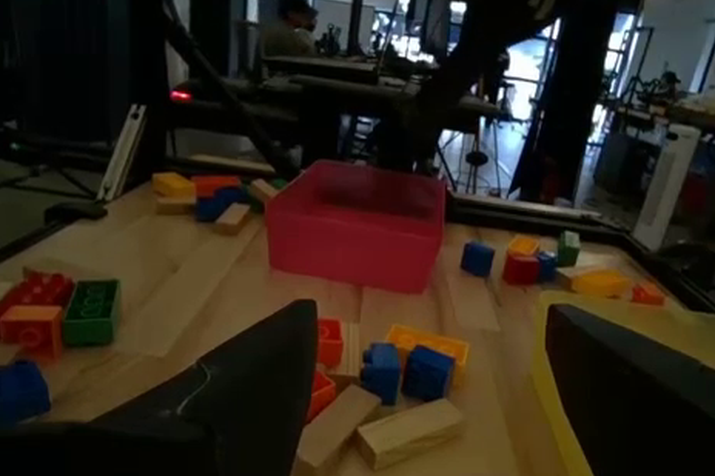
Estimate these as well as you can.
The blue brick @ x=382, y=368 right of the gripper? nope
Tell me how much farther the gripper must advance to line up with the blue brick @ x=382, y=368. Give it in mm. 195
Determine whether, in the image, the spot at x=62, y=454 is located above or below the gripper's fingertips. below
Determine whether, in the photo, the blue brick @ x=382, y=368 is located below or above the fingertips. below
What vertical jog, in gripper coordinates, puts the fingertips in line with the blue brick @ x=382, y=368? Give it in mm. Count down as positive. 151
